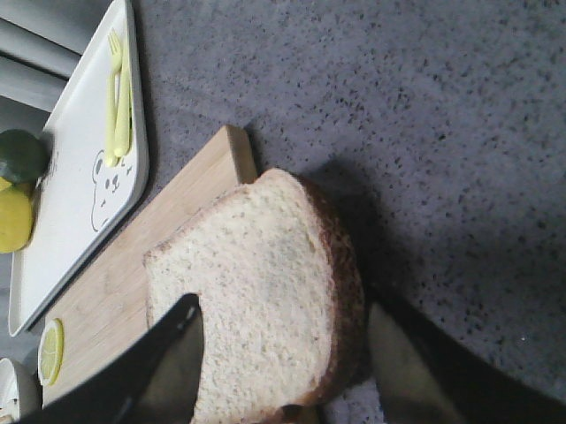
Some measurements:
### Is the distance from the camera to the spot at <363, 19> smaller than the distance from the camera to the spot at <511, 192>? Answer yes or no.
No.

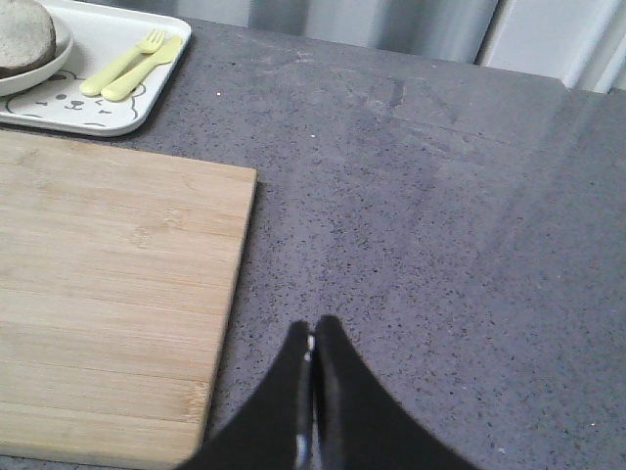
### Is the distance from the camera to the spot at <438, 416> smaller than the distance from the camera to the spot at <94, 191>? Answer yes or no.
Yes.

